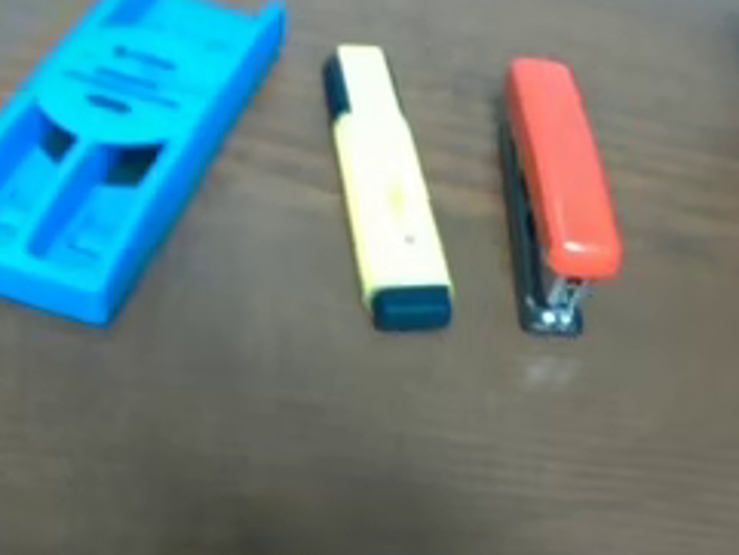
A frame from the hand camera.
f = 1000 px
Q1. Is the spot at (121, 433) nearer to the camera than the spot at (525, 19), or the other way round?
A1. spot at (121, 433)

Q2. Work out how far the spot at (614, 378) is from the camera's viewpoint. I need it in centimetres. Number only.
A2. 28.9

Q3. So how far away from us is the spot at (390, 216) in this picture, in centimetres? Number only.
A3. 30.0

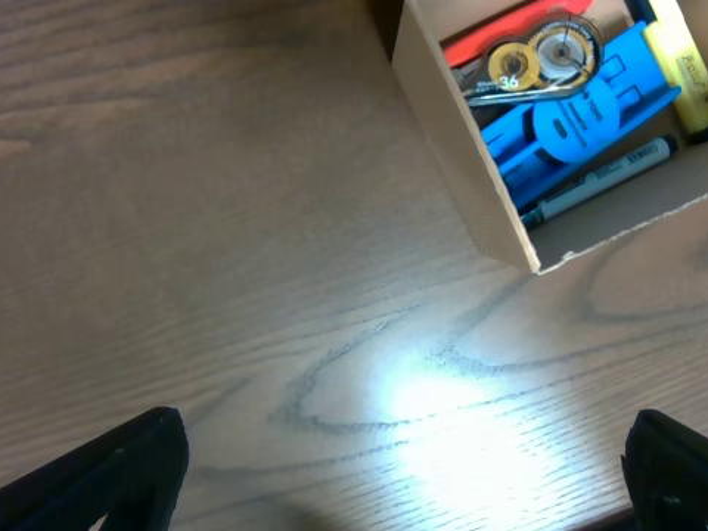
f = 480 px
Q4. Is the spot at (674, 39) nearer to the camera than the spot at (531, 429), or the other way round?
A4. spot at (674, 39)

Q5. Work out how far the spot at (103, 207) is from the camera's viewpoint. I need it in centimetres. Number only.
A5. 30.9

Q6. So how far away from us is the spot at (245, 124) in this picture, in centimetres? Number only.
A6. 30.2

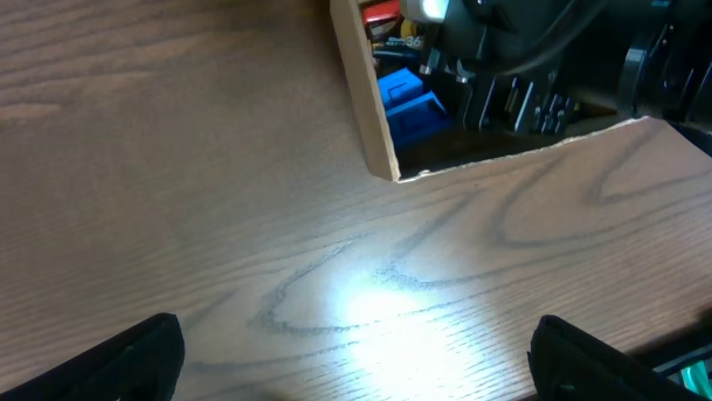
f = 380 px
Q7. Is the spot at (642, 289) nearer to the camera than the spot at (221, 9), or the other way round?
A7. spot at (221, 9)

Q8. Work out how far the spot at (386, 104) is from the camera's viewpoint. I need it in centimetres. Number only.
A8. 29.1

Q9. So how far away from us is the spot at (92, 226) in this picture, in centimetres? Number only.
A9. 29.6

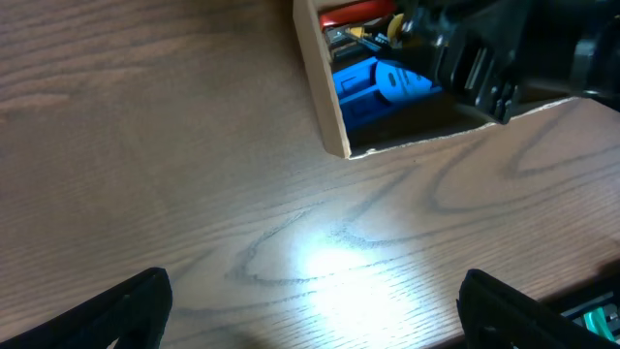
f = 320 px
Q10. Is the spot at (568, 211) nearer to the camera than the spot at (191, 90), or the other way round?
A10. spot at (191, 90)

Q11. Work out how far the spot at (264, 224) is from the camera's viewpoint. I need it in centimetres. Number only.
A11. 31.5

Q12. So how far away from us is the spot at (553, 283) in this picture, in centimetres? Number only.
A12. 35.3

